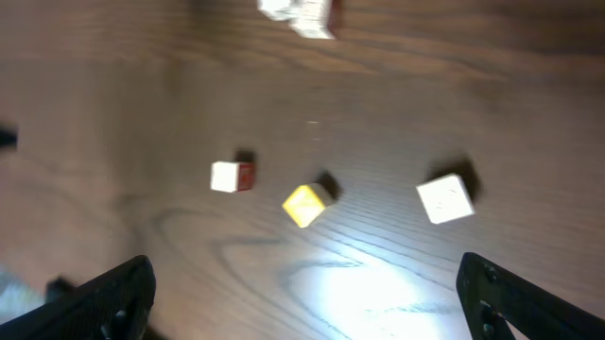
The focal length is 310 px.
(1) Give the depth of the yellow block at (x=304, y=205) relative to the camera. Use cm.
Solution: About 28.1 centimetres.
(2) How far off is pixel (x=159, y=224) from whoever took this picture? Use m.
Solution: About 0.418 metres.
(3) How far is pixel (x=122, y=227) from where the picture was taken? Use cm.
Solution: About 45.6 centimetres.
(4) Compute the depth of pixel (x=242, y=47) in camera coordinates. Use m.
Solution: About 0.350 metres.
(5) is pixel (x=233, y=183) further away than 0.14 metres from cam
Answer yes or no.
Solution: Yes.
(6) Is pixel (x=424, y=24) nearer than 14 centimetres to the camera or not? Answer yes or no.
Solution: No.
